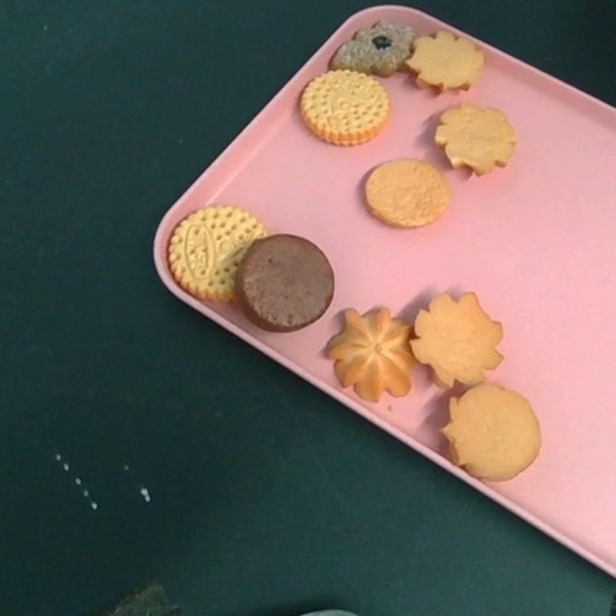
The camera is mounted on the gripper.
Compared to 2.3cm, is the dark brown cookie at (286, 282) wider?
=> yes
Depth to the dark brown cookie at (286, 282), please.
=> 28.2cm
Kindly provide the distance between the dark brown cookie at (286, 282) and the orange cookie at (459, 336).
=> 8.1cm
